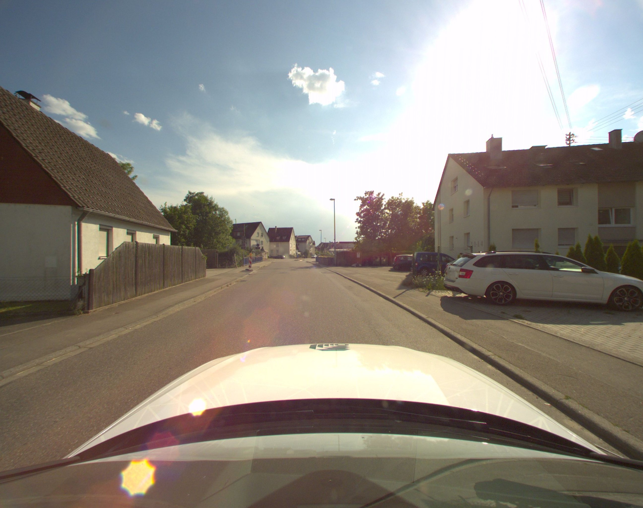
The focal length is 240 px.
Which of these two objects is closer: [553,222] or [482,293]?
[482,293]

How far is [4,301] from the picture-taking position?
674 cm

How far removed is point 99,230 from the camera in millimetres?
8289

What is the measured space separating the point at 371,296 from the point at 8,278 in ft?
35.9

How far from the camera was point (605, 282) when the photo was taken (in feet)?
19.6

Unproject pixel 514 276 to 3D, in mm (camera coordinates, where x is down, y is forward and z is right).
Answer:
(634, 6369, 4993)

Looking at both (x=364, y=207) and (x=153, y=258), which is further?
(x=364, y=207)

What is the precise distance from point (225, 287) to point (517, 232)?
1927 centimetres

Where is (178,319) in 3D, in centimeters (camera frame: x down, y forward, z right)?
(180, 658, -404)

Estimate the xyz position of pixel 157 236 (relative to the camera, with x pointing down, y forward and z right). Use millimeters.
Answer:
(-862, 12840, -8974)

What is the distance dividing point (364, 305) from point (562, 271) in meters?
5.16

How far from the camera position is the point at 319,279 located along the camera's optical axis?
1540 centimetres

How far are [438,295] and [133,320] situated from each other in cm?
896

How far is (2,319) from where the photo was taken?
582cm

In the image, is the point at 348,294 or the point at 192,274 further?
the point at 192,274

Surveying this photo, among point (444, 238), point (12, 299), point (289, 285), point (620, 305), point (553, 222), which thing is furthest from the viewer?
point (444, 238)

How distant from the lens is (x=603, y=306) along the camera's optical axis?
5.94 m

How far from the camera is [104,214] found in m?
8.22

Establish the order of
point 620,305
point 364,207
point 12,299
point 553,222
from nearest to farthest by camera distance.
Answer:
1. point 620,305
2. point 12,299
3. point 553,222
4. point 364,207

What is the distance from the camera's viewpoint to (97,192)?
915 cm

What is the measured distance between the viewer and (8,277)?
22.3 ft

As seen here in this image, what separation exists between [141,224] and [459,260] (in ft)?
41.9

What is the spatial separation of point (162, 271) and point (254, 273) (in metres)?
11.0
